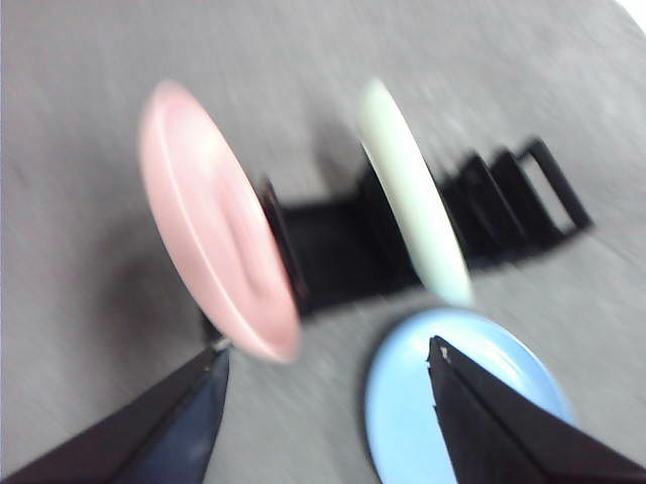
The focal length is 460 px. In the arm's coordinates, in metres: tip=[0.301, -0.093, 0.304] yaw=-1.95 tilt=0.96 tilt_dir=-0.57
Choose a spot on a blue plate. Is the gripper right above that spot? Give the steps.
Blue plate: at (403, 404)
Where the gripper would land: (237, 475)
Gap right in the picture ≈ 0.140 m
Gap up in the picture ≈ 0.059 m
Picture right, in the arm's axes = (cos(yaw), sin(yaw)) = (cos(-1.95), sin(-1.95)) = (-0.370, -0.929)
Picture up, in the arm's axes = (-sin(yaw), cos(yaw)) = (0.929, -0.370)
Move = gap right × picture right + gap up × picture up = 0.140 × (-0.370, -0.929) + 0.059 × (0.929, -0.370) = (0.003, -0.152) m
Target = tip + move = (0.301, -0.093) + (0.003, -0.152) = (0.304, -0.245) m
Length of the move = √(0.003² + (-0.152)²) = 0.152 m
Lined up (within 0.02 m)? 0.152 ≥ 0.02, so no
